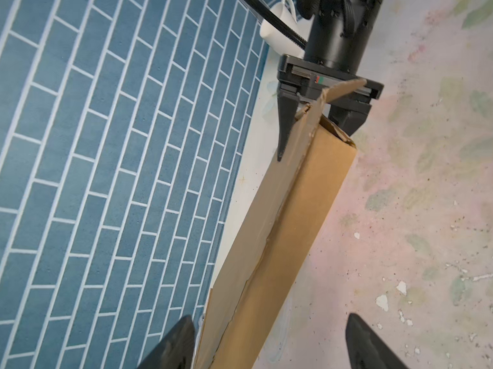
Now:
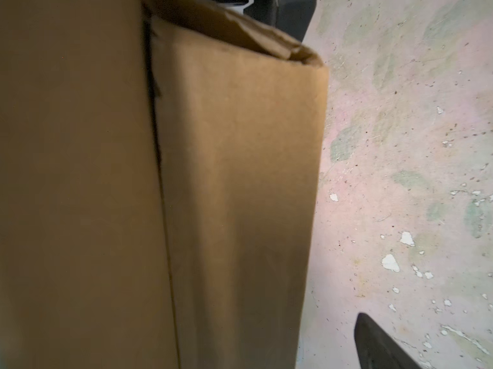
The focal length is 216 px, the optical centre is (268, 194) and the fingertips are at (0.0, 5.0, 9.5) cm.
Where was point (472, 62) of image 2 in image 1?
[487, 180]
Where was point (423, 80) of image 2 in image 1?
[450, 178]
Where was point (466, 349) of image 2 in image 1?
out of view
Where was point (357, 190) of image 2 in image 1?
[376, 237]
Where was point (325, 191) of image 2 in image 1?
[352, 228]
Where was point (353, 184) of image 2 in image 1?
[375, 231]
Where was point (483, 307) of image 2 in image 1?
[444, 364]
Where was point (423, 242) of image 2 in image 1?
[413, 294]
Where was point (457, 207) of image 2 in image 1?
[447, 276]
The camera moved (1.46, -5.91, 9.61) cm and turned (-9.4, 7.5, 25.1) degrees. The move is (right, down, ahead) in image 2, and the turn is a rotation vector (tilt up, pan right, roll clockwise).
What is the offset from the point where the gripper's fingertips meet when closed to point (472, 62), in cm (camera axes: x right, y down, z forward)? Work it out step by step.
In image 1: (487, 180)
Lens distortion: small
With the camera's turn undone = (487, 180) rotated by (9.4, -7.5, -25.1) degrees = (415, 66)
Shift in x = 415 - 472 = -57 px
Pixels from centre = 415 - 268 = 147 px
Depth = (focal length * move right - pixels from centre * move ahead) / shift = (216 * 1.46 - 147 * 9.61) / (-57) = (315.36 - 1412.67) / (-57) = -1097.31 / (-57) = 19.3 cm
Right of the camera: about 18.2 cm
Down from the camera: about -11.1 cm
Offset = (right, down, depth) - fingertips = (18.2, -11.1, 19.3) - (0.0, 5.0, 9.5) = (18.2, -16.1, 9.8) cm
Between the fingers? no
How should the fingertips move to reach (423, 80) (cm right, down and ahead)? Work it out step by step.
In image 1: (450, 178)
Lens distortion: small
With the camera's turn undone = (450, 178) rotated by (9.4, -7.5, -25.1) degrees = (385, 78)
Shift in x = 385 - 423 = -38 px
Pixels from centre = 385 - 268 = 117 px
Depth = (focal length * move right - pixels from centre * move ahead) / shift = (216 * 1.46 - 117 * 9.61) / (-38) = (315.36 - 1124.37) / (-38) = -809.01 / (-38) = 21.3 cm
Right of the camera: about 15.3 cm
Down from the camera: about -10.7 cm
Offset = (right, down, depth) - fingertips = (15.3, -10.7, 21.3) - (0.0, 5.0, 9.5) = (15.3, -15.7, 11.8) cm
Between the fingers? no
